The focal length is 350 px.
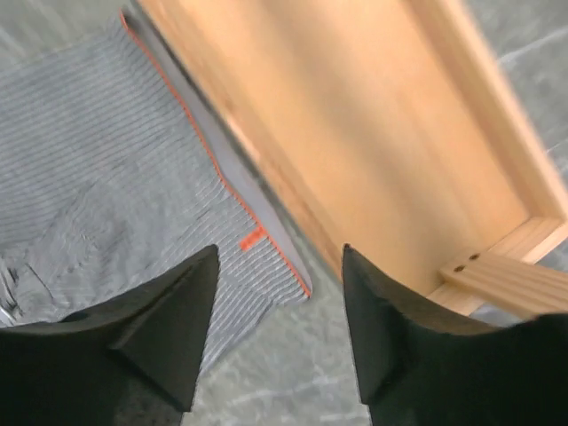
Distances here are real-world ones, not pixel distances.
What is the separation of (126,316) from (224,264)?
0.937 feet

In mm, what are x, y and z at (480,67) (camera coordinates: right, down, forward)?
(178, -135, 324)

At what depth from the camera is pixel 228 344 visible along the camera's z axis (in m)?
0.37

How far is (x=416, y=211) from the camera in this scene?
1.224 ft

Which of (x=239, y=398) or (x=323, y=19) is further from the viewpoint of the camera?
(x=239, y=398)

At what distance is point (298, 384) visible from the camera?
380 millimetres

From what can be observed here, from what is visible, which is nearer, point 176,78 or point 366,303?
point 366,303

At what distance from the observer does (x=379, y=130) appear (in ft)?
1.18

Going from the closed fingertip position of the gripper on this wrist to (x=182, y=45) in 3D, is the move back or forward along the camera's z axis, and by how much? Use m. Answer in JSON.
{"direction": "forward", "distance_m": 0.136}

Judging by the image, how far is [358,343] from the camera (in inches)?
4.32

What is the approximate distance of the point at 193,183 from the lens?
13.64 inches

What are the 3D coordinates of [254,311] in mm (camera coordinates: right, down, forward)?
(-38, 105, 366)

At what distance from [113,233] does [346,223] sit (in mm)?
234

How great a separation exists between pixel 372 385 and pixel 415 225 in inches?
12.05

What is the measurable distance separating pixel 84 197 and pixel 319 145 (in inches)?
9.24

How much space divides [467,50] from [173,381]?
1.184ft

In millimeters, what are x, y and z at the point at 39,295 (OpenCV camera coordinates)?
(-246, 83, 337)

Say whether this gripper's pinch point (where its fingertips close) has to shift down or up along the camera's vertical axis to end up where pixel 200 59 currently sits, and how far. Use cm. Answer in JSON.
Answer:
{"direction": "up", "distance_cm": 14.5}

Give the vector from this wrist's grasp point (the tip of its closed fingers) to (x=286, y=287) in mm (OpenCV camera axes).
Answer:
(1, 63, 219)

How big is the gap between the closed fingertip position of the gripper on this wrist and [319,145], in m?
0.22

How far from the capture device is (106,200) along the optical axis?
1.107 feet

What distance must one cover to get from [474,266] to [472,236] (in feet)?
0.16

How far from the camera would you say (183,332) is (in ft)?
0.34

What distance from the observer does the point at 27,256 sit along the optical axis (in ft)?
1.09

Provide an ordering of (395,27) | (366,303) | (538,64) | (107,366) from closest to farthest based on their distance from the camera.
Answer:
(107,366)
(366,303)
(395,27)
(538,64)

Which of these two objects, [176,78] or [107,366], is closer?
[107,366]

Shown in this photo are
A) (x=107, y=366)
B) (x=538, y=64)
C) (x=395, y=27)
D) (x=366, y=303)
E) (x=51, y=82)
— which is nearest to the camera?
(x=107, y=366)
